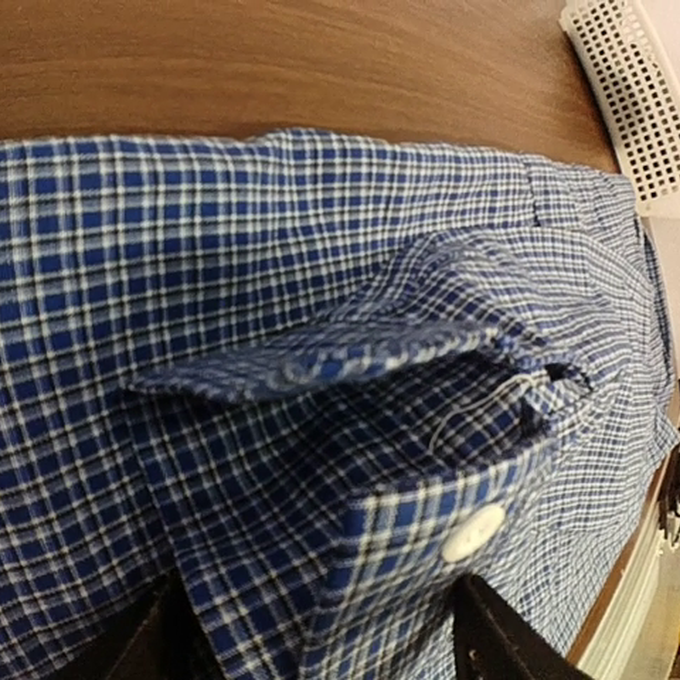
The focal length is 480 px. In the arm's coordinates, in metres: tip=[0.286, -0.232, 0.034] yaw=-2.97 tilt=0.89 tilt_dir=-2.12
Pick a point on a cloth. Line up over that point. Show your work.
Cloth: pixel (252, 364)
Where the gripper would land: (321, 601)
Error right in the picture ≈ -0.017 m
Error up in the picture ≈ 0.050 m
Picture right, in the arm's axes = (cos(yaw), sin(yaw)) = (cos(-2.97), sin(-2.97)) = (-0.985, -0.171)
Picture up, in the arm's axes = (-sin(yaw), cos(yaw)) = (0.171, -0.985)
Move = error right × picture right + error up × picture up = -0.017 × (-0.985, -0.171) + 0.050 × (0.171, -0.985) = (0.025, -0.046) m
Goal = tip + move = (0.286, -0.232) + (0.025, -0.046) = (0.311, -0.278) m
Length of the move = √(0.025² + (-0.046)²) = 0.052 m
Lined up before moving (within 0.02 m)? 0.052 ≥ 0.02, so no
